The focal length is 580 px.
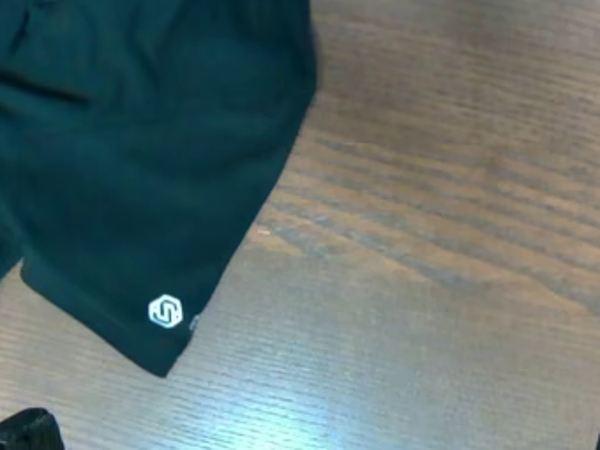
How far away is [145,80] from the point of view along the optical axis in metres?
0.331

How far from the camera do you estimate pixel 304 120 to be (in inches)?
13.07

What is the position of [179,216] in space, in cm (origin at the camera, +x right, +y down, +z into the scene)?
(-6.7, -0.5, 32.6)

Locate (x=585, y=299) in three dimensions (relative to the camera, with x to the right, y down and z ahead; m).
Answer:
(0.158, 0.041, 0.308)

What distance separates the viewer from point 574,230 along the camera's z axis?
1.025ft

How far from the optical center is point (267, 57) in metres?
0.328

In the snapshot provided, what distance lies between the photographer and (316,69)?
0.330m

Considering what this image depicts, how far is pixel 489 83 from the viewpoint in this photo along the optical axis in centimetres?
32.5

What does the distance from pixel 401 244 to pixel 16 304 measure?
22.2 centimetres

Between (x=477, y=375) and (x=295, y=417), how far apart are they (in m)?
0.103

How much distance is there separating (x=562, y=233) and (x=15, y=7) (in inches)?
13.30

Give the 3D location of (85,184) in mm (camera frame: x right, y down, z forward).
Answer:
(-118, -22, 325)

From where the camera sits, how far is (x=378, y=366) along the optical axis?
31.4cm

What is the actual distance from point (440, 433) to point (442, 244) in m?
0.104

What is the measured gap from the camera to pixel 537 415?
0.304 meters

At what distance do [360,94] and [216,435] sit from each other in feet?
0.685

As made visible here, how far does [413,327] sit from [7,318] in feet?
0.757

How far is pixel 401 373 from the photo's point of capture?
1.026 feet
